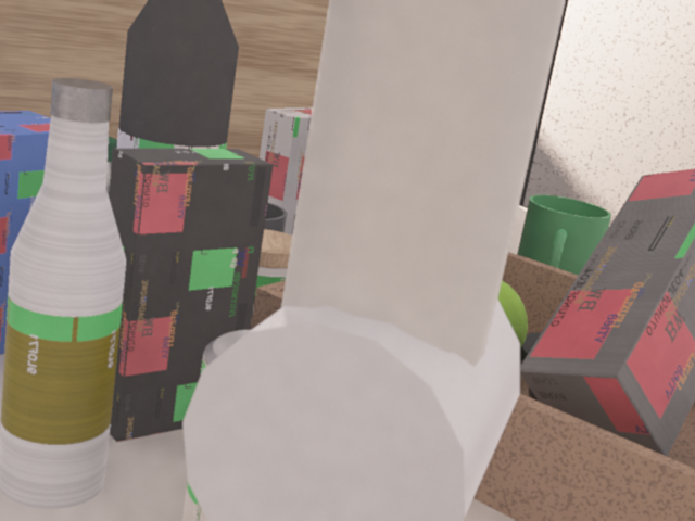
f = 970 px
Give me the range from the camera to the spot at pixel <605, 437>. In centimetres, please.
The depth is 55.8 cm.
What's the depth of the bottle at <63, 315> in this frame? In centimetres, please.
Approximately 49.7 cm.
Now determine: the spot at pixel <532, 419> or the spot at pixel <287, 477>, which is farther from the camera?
The spot at pixel <532, 419>, by depth.
